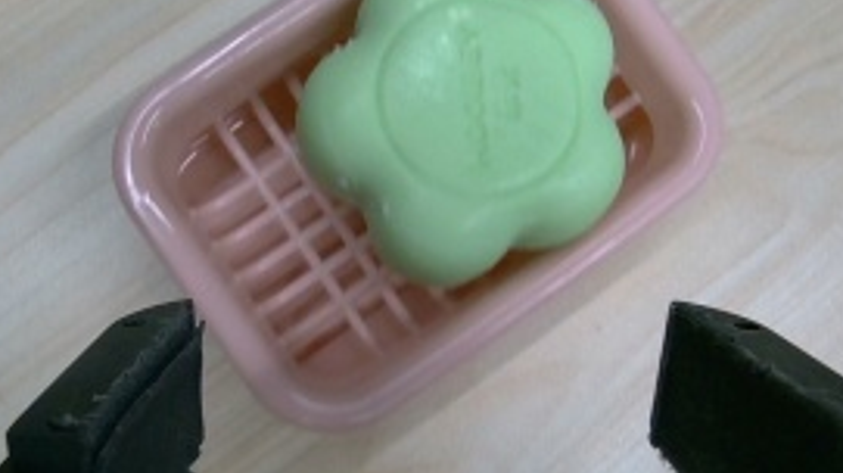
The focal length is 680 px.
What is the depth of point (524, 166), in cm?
12.6
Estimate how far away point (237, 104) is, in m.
0.156
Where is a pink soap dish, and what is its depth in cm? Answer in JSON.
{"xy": [340, 337], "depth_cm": 16.1}
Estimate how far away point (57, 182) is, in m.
0.170
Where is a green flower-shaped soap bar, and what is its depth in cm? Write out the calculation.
Location: (458, 138)
Opposite edges: (359, 205), (596, 9)
Apparent size = sqrt((596 - 359)^2 + (205 - 9)^2) = 308 px
Real size ≈ 6.2 cm
Depth = focal length * real size / apparent size = 680 * 6.2 / 308 = 13.7 cm
